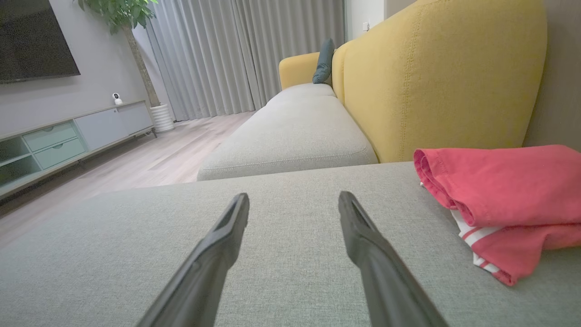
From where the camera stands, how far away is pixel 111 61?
2677mm

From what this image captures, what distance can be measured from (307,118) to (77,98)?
2740mm

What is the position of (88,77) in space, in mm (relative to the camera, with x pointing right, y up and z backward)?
(-2246, 1156, -2383)

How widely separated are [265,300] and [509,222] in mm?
227

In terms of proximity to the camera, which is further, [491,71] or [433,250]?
[491,71]

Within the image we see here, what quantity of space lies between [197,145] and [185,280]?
2468 mm

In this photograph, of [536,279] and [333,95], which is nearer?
[536,279]

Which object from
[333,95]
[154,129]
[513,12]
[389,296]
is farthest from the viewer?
[154,129]

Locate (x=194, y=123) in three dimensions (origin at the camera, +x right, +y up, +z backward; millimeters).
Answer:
(-1566, 944, -3603)

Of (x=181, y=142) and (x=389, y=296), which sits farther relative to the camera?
(x=181, y=142)

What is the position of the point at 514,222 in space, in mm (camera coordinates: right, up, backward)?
(194, -35, -187)

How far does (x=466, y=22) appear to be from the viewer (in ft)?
1.345

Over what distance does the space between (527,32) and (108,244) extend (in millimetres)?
825

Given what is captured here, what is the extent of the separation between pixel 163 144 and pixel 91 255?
2.647 metres

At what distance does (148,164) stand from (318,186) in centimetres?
209.4

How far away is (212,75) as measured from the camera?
3.618 m

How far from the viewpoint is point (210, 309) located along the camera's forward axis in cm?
6.6

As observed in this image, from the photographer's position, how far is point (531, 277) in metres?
0.185

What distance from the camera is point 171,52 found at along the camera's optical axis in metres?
3.506

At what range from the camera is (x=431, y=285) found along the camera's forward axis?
0.633ft

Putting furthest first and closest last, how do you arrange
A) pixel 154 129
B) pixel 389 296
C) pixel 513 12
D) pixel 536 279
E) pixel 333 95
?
pixel 154 129
pixel 333 95
pixel 513 12
pixel 536 279
pixel 389 296

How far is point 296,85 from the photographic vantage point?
275.3cm

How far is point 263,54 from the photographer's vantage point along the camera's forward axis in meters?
3.425
